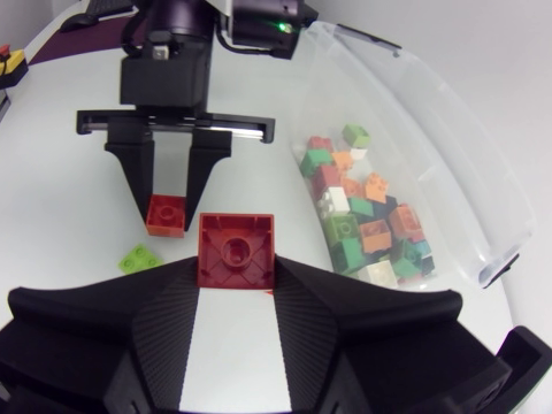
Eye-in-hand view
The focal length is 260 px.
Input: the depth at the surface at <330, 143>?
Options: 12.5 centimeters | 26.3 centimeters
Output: 26.3 centimeters
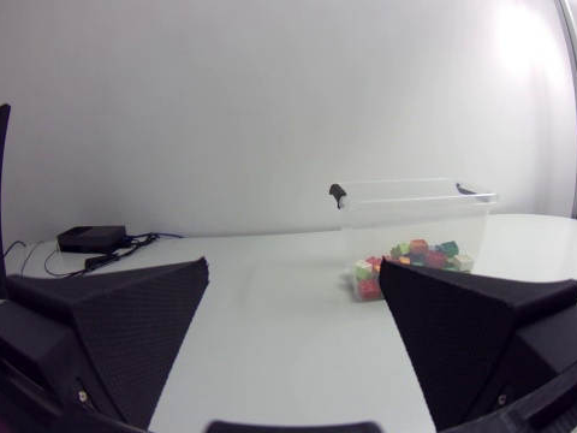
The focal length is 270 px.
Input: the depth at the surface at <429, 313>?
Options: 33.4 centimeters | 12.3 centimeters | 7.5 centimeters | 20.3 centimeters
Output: 7.5 centimeters
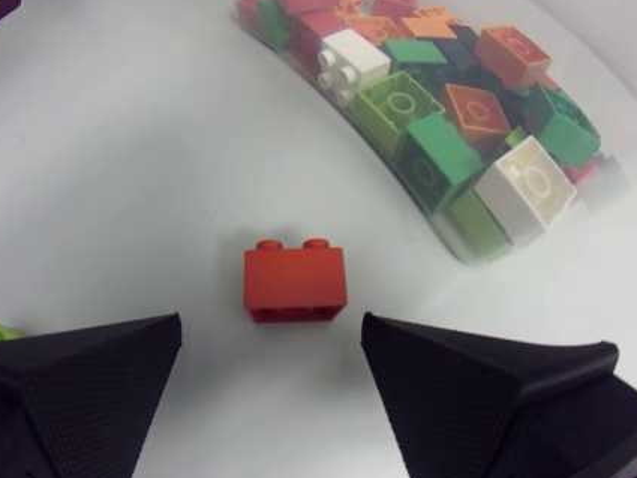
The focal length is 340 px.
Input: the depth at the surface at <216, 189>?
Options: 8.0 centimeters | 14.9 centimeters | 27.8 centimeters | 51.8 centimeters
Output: 14.9 centimeters
